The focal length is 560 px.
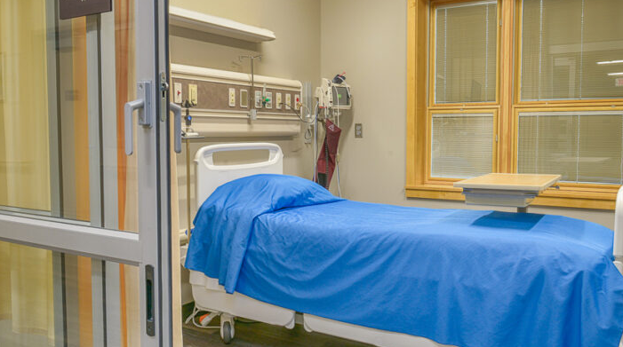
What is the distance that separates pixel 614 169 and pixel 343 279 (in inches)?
89.7

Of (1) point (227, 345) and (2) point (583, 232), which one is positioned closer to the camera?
(2) point (583, 232)

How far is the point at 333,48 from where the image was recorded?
4467 millimetres

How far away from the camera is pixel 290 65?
4113mm

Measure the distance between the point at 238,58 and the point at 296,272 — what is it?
5.38ft

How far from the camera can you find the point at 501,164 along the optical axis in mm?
4018

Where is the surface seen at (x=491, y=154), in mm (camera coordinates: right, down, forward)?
(1286, -134, 4084)

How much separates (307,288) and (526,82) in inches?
93.0

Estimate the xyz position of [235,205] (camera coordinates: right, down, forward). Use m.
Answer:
(-0.38, 0.16, 2.82)

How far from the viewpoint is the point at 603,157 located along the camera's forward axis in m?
3.75

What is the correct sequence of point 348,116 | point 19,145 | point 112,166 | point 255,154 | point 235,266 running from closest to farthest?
point 112,166
point 19,145
point 235,266
point 255,154
point 348,116

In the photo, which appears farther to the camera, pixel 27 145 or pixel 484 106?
pixel 484 106

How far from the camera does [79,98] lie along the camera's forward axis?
4.63 feet

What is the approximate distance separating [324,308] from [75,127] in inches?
57.9

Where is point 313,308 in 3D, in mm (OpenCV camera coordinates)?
(7, 610, 2554)

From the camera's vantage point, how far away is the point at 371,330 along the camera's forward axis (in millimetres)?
2432

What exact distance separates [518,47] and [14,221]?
3.48 m

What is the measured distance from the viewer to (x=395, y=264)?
2.35 m

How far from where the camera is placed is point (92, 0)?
135 centimetres

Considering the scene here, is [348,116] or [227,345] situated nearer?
[227,345]

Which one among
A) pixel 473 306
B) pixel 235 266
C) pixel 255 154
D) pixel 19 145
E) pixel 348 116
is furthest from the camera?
pixel 348 116

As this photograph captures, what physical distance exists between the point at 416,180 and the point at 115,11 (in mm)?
3185

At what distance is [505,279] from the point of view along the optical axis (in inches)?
84.7
